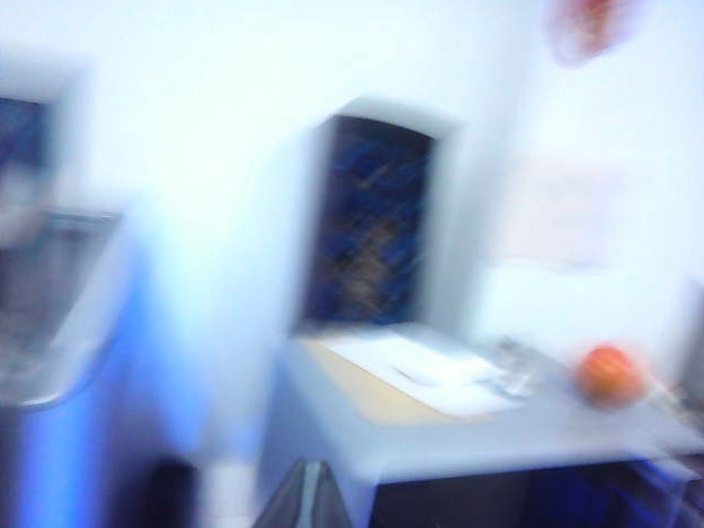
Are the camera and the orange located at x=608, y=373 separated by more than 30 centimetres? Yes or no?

yes

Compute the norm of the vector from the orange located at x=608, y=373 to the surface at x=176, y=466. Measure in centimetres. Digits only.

76.4

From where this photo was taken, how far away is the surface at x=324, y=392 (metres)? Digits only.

0.501

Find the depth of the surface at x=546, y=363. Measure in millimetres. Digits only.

702

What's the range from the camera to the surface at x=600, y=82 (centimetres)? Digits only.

92.3

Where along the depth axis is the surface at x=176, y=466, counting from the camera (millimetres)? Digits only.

950

